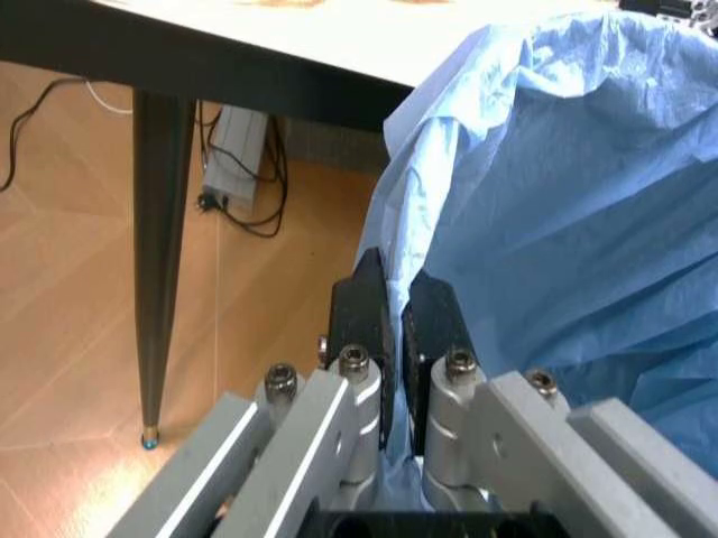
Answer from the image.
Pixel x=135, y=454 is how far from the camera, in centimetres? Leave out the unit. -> 74.0
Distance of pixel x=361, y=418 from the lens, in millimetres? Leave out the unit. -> 87
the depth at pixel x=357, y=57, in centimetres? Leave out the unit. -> 22.8
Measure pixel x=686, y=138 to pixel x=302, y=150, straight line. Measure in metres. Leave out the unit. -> 1.087
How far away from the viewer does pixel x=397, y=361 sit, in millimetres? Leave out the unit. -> 108
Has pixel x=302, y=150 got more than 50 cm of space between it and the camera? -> Yes.
